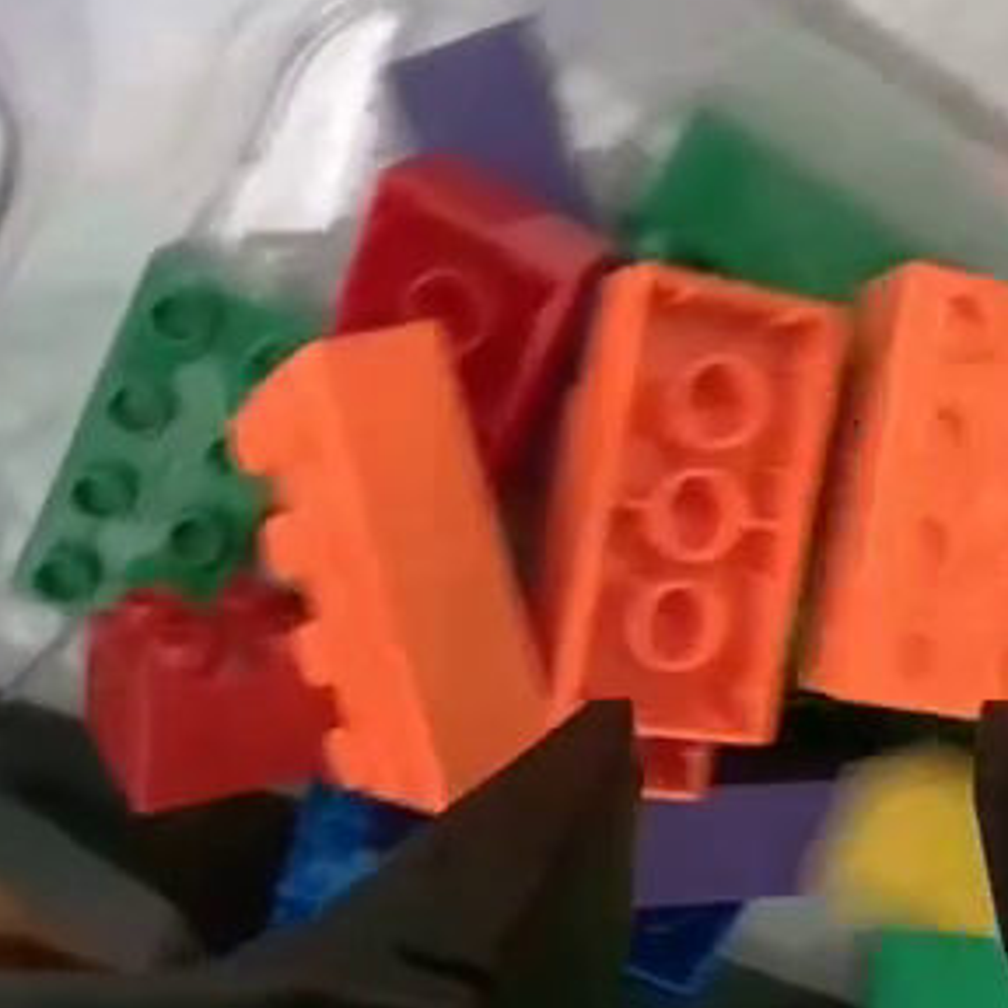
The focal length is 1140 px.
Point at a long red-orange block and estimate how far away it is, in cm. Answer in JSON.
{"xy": [701, 411], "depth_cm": 16.2}
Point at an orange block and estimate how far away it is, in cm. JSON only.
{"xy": [351, 428], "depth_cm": 14.5}
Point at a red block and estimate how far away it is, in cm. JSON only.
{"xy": [484, 264], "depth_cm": 16.5}
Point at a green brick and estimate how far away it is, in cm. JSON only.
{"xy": [148, 516], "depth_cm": 18.4}
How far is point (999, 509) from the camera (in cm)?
17.0
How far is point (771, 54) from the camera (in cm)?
19.9
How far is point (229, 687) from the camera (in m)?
0.162
